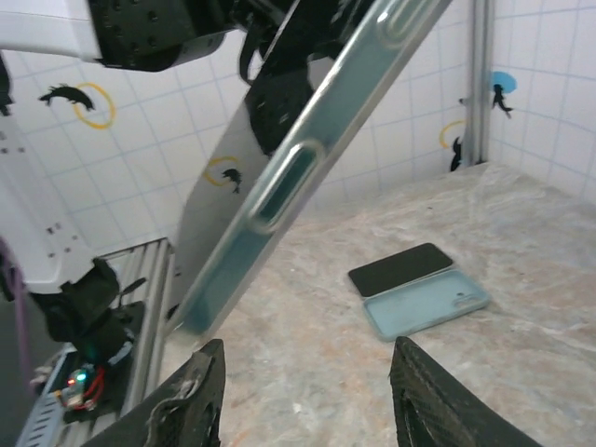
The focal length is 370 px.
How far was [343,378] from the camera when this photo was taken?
0.41m

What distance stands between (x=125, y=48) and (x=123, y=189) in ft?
1.83

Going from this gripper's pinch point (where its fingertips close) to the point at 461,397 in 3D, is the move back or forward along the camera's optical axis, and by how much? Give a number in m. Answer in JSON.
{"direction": "back", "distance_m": 0.032}

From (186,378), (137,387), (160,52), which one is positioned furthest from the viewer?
(137,387)

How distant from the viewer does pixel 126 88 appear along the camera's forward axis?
64.2 cm

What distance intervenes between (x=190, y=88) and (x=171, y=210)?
0.25 metres

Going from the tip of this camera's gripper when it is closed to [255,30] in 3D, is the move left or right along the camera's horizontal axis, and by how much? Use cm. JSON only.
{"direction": "left", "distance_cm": 2.7}

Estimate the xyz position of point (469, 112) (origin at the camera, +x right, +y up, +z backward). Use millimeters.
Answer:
(372, 247, -800)

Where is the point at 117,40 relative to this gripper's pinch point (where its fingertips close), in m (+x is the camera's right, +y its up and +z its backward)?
(-0.116, 0.148, -0.128)

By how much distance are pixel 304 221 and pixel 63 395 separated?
1.546 feet

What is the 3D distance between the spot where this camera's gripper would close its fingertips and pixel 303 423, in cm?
32.6

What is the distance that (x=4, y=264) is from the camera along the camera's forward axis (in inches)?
15.08

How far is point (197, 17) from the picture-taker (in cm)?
20.8

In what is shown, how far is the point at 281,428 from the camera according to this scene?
14.66 inches

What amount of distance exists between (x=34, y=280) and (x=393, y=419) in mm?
409

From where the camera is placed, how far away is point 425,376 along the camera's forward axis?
2.77 inches

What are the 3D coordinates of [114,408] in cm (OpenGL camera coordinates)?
(-22.4, -22.0, -43.0)

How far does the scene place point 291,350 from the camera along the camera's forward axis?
0.46 meters

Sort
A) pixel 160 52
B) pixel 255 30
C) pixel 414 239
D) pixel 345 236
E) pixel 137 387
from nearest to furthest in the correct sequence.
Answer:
1. pixel 255 30
2. pixel 160 52
3. pixel 137 387
4. pixel 414 239
5. pixel 345 236

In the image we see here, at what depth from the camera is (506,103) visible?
73.4 centimetres

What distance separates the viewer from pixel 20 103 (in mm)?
617

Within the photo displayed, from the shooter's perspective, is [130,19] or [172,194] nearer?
[130,19]

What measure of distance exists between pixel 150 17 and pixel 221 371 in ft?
0.68

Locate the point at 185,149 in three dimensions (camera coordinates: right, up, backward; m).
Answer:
(-0.227, 0.146, -0.714)

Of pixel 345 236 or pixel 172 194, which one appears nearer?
pixel 345 236

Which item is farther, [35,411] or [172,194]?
[172,194]

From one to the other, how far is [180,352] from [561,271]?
52.2 centimetres
